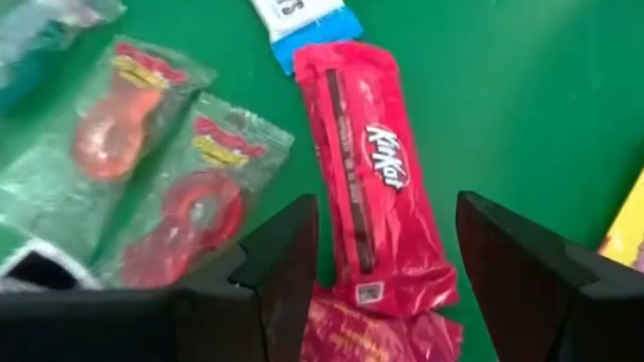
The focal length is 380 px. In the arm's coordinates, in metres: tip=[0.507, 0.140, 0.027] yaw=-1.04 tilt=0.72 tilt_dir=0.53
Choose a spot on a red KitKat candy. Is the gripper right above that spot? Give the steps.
Red KitKat candy: at (367, 175)
Spot straight below the gripper: (384, 216)
Gap right in the picture: about -0.005 m
Gap up in the picture: about 0.012 m
Picture right, in the arm's axes = (cos(yaw), sin(yaw)) = (cos(-1.04), sin(-1.04)) = (0.506, -0.862)
Picture up, in the arm's axes = (-sin(yaw), cos(yaw)) = (0.862, 0.506)
Move = gap right * picture right + gap up * picture up = -0.005 * (0.506, -0.862) + 0.012 * (0.862, 0.506) = (0.008, 0.010) m
Goal = tip + move = (0.507, 0.140) + (0.008, 0.010) = (0.515, 0.150) m
Length of the move = sqrt(0.008^2 + 0.010^2) = 0.013 m
Lined up (within 0.02 m)? 0.013 < 0.02, so yes
